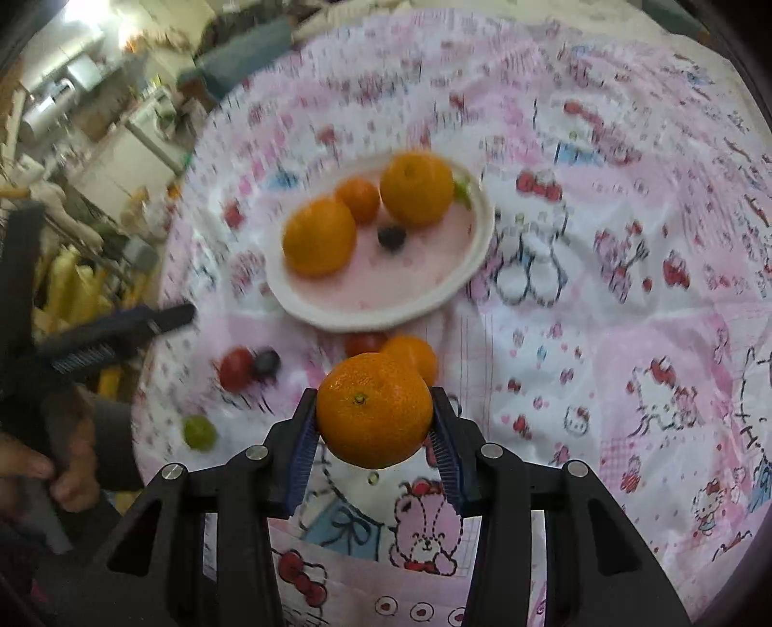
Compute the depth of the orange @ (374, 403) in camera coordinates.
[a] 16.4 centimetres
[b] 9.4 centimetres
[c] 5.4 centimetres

b

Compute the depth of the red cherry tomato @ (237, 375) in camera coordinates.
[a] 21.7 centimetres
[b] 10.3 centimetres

a

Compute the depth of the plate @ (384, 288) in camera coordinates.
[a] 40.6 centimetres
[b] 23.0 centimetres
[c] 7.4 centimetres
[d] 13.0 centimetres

b

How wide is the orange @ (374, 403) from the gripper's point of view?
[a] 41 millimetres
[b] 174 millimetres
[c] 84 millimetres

a

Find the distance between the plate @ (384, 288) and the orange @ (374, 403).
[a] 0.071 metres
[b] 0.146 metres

b

